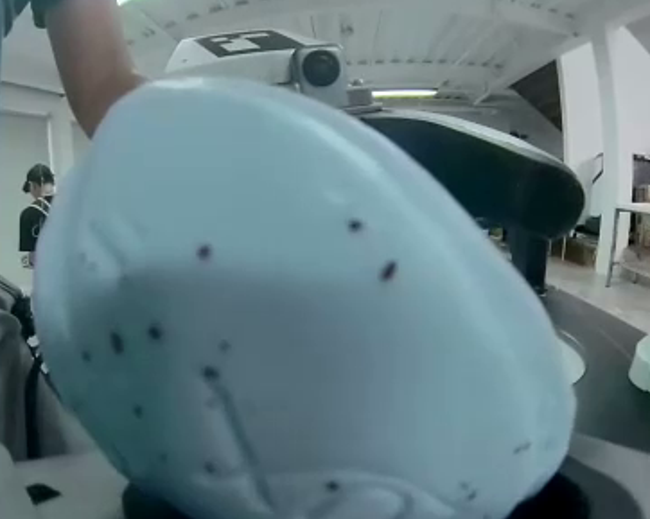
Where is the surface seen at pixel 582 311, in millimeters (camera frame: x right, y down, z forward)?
(338, 61, 248)

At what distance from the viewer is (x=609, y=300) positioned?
1.477 meters

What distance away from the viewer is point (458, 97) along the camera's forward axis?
4.232 m

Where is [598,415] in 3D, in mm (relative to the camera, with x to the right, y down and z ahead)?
(202, 115, 114)

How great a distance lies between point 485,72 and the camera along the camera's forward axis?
3.449 metres

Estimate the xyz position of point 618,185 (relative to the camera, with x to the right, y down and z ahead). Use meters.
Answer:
(2.798, -0.857, 1.648)

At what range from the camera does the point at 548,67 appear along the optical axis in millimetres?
2655

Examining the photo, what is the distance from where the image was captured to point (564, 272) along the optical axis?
87.73 inches

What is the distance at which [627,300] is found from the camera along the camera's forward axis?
4.498 ft

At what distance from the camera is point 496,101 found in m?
4.016

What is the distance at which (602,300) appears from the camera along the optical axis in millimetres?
1513

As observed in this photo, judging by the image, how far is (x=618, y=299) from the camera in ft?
4.763
